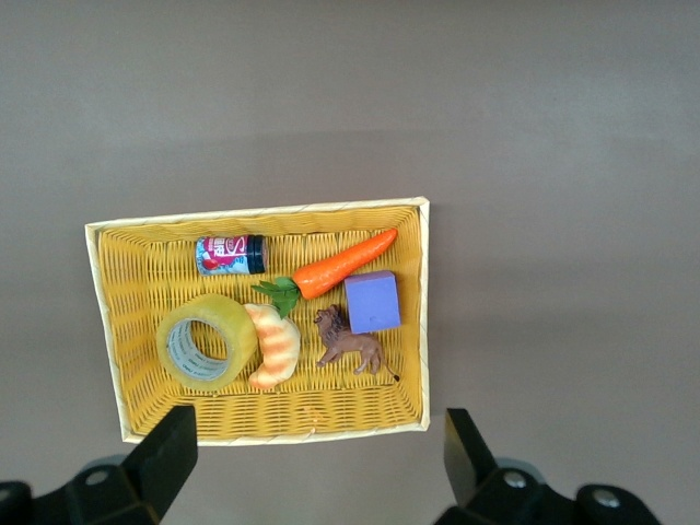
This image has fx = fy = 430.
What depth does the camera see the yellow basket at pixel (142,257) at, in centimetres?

~53.5cm

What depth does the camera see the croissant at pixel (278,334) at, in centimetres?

~53.0cm

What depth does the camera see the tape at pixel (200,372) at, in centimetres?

~52.5cm

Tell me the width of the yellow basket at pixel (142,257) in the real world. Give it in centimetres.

~37.7cm

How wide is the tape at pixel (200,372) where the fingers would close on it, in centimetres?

~11.7cm

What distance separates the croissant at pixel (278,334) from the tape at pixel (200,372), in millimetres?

~107mm

